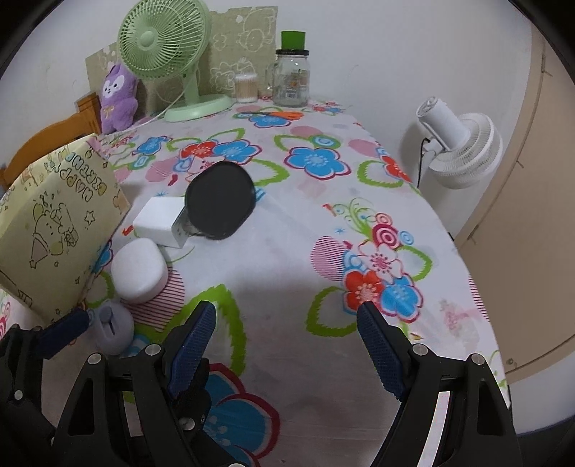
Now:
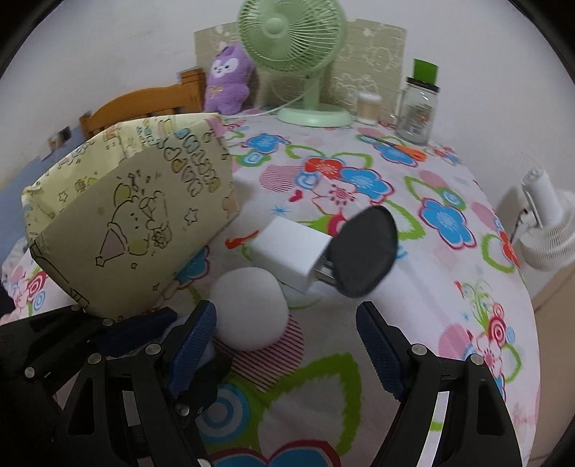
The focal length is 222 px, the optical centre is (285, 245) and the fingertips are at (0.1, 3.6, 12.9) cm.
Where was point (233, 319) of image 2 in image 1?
[126, 282]
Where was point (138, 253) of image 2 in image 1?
[57, 253]
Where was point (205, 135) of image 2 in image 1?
[86, 153]
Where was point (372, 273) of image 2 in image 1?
[231, 217]
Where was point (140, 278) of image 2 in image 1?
[64, 274]
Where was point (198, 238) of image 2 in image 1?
[101, 234]
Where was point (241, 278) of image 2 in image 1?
[128, 250]
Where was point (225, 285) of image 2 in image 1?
[118, 260]
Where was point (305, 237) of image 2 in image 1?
[169, 205]
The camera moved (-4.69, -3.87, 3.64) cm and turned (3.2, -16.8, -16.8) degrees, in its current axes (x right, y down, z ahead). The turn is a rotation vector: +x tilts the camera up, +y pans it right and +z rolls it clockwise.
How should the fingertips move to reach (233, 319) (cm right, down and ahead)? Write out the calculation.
Same point in image 1: (126, 282)
Lens distortion: too large to triangulate
Depth ≈ 12.1 cm
Right of the camera ≈ -3.0 cm
Down from the camera ≈ 4.2 cm
From the fingertips = (right, down, depth) − fingertips = (-3.0, 4.2, 12.1) − (0.1, 3.6, 12.9) = (-3.1, 0.6, -0.8) cm
Would closing now pinch that exact spot? maybe
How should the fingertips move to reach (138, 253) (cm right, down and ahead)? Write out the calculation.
Same point in image 1: (57, 253)
Lens distortion: too large to triangulate
Depth ≈ 11.5 cm
Right of the camera ≈ -9.1 cm
Down from the camera ≈ 0.4 cm
From the fingertips = (right, down, depth) − fingertips = (-9.1, 0.4, 11.5) − (0.1, 3.6, 12.9) = (-9.2, -3.2, -1.4) cm
Would closing now pinch that exact spot? no
